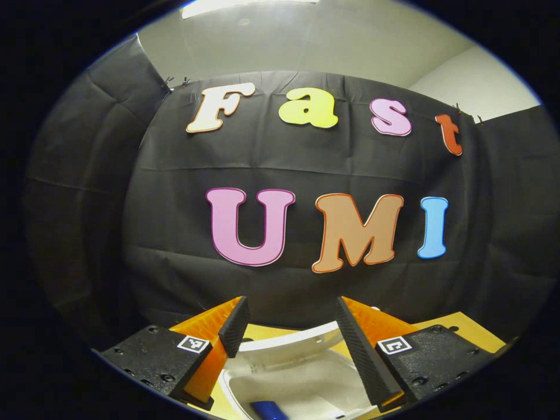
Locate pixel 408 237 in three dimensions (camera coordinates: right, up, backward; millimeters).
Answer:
(481, -119, -566)

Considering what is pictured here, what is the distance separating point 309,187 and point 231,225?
0.975 ft

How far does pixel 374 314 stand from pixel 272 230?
0.506 metres

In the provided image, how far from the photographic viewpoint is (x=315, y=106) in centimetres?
60.9

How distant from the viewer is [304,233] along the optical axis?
0.591 metres

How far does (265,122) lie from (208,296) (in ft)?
2.572

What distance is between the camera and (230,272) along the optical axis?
2.002ft

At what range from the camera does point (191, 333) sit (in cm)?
7.5

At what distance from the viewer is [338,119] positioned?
0.600 metres

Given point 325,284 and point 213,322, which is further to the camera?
point 325,284

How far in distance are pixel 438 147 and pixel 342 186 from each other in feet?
1.709

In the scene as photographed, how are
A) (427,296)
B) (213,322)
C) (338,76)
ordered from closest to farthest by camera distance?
(213,322)
(427,296)
(338,76)

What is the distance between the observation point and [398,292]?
0.565 metres

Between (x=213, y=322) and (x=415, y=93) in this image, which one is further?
(x=415, y=93)

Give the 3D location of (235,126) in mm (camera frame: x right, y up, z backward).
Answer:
(-173, 356, -623)

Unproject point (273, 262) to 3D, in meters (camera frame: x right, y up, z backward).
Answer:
(-0.025, -0.202, -0.600)

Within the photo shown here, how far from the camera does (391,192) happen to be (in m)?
0.563

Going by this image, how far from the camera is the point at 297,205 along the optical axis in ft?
1.942

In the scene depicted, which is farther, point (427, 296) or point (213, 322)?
point (427, 296)

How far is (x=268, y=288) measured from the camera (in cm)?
60.2

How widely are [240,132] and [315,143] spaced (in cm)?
27.9

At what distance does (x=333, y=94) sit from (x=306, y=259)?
29.44 inches

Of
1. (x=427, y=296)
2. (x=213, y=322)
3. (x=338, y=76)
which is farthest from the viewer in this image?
(x=338, y=76)
